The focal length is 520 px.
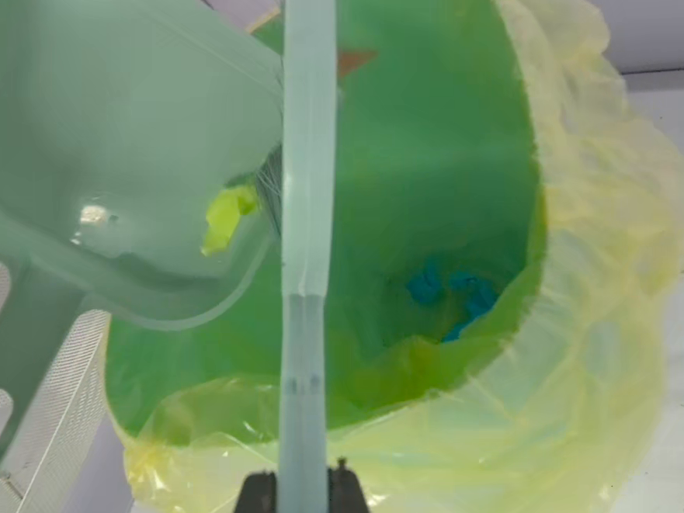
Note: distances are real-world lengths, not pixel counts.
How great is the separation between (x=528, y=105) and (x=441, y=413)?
0.096 m

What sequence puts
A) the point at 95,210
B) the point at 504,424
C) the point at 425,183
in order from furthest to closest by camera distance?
the point at 425,183 > the point at 95,210 > the point at 504,424

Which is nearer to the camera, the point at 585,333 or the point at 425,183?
the point at 585,333

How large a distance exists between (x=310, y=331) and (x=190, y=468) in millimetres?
125

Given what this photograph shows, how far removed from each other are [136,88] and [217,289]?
0.089m

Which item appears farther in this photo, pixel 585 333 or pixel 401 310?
pixel 401 310

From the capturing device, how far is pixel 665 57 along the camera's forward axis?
43.4 cm

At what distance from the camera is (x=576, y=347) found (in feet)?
0.506

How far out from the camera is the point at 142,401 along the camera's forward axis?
0.231 meters

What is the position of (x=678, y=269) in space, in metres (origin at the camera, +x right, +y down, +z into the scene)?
(0.109, 0.003, 0.184)

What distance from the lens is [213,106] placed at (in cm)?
22.4

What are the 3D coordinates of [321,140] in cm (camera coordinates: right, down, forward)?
(-0.4, -2.0, 9.3)

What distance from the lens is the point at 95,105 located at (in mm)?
213

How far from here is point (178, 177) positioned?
0.228 metres

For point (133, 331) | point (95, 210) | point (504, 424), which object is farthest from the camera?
point (133, 331)

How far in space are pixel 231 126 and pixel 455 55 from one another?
0.429 ft

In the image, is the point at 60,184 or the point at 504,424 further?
the point at 60,184

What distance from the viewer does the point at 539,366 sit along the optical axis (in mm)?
151

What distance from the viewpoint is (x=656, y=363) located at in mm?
179

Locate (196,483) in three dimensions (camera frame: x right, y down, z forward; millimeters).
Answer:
(-53, 75, 192)

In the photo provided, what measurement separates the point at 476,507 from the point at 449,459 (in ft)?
0.058

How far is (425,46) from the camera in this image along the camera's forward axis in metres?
0.285

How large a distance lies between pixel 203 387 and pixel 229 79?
0.122 meters
